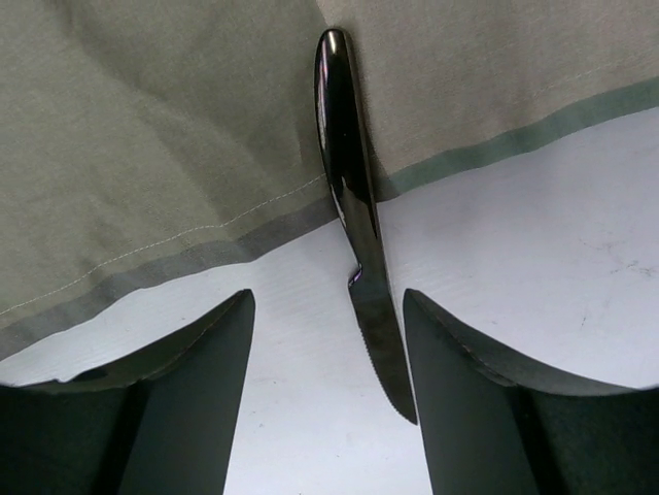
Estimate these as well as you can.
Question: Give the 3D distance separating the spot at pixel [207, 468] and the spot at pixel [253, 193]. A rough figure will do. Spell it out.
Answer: Ten centimetres

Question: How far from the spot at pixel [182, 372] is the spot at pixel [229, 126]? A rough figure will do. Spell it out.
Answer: Ten centimetres

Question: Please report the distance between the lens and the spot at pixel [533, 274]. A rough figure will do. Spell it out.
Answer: Eighteen centimetres

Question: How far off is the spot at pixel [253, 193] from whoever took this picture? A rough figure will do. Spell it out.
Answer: Sixteen centimetres

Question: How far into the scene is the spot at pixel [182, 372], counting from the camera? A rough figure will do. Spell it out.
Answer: Eight centimetres

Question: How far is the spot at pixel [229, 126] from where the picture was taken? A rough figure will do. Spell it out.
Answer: Fifteen centimetres

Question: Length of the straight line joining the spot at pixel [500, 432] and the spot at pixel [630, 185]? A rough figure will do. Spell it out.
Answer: Fourteen centimetres

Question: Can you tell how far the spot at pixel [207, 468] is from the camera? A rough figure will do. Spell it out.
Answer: Nine centimetres

